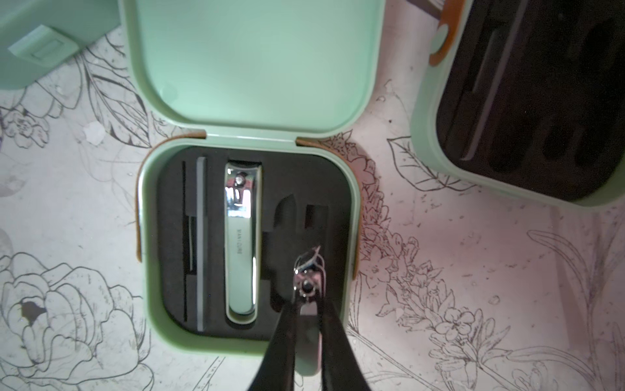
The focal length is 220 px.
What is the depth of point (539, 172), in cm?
10.9
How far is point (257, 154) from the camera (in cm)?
10.8
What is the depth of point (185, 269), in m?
0.118
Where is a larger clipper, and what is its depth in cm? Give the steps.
Location: (241, 237)
Edge pixels: (240, 324), (243, 164)
Size in pixels = √((243 - 240)² + (324 - 164)²) = 160 px
Actual size ≈ 8.4 cm
Depth = focal length · actual size / size in pixels = 220 · 8.4 / 160 = 11.6 cm
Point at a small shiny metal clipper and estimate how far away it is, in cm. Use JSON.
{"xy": [306, 271], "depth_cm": 9.0}
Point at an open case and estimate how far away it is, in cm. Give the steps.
Location: (253, 67)
Edge pixels: (138, 177), (354, 177)
Size in pixels = 354 - 138 = 216 px
Actual size ≈ 10.5 cm
Depth = focal length · actual size / size in pixels = 220 · 10.5 / 216 = 10.7 cm
